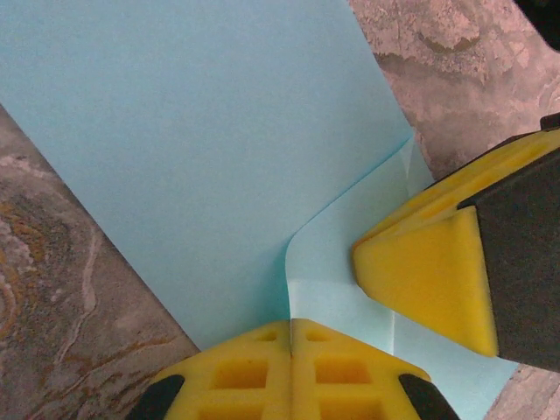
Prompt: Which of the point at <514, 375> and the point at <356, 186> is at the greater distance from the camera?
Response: The point at <514, 375>.

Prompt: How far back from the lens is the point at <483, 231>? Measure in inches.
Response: 2.9 inches.

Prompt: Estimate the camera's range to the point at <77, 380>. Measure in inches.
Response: 2.8 inches.

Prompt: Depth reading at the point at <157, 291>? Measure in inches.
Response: 3.1 inches.

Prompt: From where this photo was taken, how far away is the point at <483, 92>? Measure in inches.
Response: 5.8 inches.

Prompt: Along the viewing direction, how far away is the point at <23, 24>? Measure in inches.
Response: 2.7 inches.

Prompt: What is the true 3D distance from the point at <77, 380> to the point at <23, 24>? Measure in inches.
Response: 2.9 inches.

